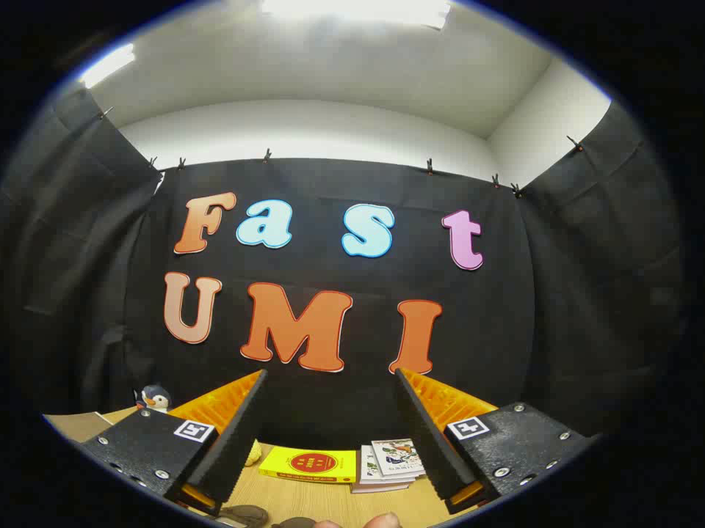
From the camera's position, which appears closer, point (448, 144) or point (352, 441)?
point (352, 441)

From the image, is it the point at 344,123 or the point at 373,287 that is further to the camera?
the point at 344,123

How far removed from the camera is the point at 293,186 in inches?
41.02

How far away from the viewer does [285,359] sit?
2.429 ft

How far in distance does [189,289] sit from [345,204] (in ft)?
2.57

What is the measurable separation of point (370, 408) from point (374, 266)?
0.59 meters

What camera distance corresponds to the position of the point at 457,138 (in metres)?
1.92

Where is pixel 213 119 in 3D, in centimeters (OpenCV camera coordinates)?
(-125.0, -158.9, 157.0)

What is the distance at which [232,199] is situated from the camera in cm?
101.9

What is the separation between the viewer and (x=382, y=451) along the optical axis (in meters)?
0.48

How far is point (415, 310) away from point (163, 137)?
2646 millimetres

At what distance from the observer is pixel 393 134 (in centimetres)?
177.1

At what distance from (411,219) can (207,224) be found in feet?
3.01

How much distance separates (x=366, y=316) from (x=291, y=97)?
8.065 feet

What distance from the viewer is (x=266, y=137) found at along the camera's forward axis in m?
1.54

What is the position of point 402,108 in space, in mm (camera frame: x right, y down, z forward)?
(544, -1798, 1913)

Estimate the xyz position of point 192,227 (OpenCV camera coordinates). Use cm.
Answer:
(-75.5, -20.9, 95.8)

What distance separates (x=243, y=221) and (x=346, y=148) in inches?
43.29

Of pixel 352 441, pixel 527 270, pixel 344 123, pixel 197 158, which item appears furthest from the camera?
pixel 344 123

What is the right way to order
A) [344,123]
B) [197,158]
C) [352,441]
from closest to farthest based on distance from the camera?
[352,441] → [197,158] → [344,123]

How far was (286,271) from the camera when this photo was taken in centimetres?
87.0

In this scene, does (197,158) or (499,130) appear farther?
(499,130)

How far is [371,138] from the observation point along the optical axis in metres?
1.71
